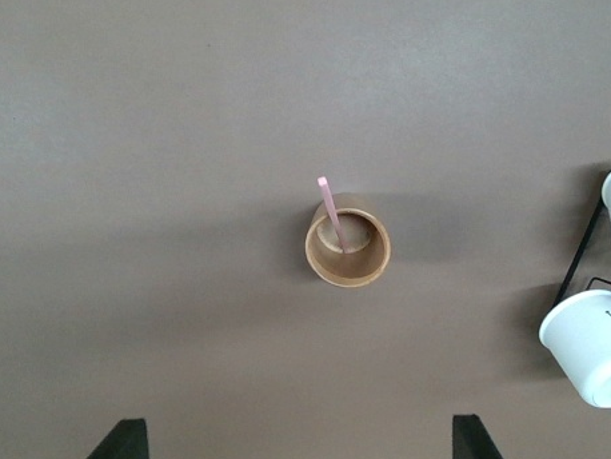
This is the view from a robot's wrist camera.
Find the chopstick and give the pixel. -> x=331, y=208
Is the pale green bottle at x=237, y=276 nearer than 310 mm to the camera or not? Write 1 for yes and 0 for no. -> I can't tell, because I don't see any pale green bottle.
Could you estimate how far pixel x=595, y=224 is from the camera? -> 589 mm
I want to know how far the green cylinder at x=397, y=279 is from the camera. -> This photo doesn't show any green cylinder.
